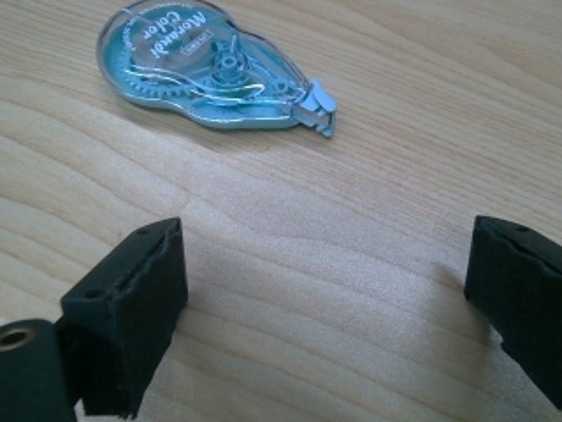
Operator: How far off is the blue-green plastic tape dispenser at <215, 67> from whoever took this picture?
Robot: 5.2in
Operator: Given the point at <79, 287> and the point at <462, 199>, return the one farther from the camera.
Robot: the point at <462, 199>
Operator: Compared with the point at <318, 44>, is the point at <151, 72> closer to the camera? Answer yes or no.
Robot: yes
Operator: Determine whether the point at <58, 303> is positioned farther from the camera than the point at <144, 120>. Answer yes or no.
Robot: no
